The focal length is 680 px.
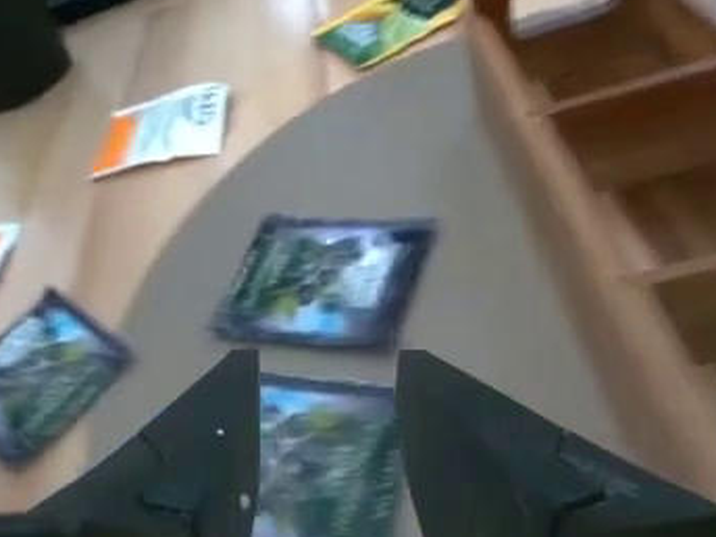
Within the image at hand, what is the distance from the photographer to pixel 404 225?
0.274 m

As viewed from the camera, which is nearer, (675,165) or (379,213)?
(675,165)

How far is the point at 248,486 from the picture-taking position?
86 millimetres

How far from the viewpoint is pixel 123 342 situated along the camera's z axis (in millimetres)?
273

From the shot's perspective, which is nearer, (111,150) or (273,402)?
(273,402)

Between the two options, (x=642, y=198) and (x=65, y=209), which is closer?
(x=642, y=198)

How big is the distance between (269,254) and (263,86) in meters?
0.149

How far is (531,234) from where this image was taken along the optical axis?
0.844ft

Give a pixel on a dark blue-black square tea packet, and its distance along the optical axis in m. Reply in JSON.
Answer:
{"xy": [321, 463], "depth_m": 0.209}

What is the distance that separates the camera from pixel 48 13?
46.6 cm

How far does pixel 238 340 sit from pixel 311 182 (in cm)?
9.2

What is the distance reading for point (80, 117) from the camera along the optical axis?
1.415 feet

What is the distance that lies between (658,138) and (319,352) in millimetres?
135

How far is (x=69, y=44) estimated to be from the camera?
1.735 ft

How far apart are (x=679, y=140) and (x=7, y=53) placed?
0.422 m

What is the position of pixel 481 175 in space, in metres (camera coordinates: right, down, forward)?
(0.050, -0.038, 0.288)

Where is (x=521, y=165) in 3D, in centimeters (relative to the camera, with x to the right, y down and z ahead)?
(5.7, -3.6, 24.6)

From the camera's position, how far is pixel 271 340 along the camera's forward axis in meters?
0.252
